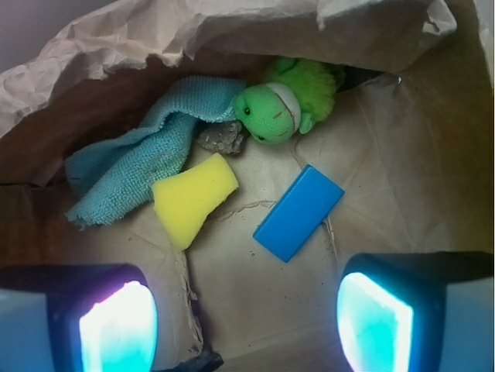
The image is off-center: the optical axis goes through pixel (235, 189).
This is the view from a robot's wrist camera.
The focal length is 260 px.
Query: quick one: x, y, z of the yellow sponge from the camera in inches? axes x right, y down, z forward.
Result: -1.1, 0.2, 6.3
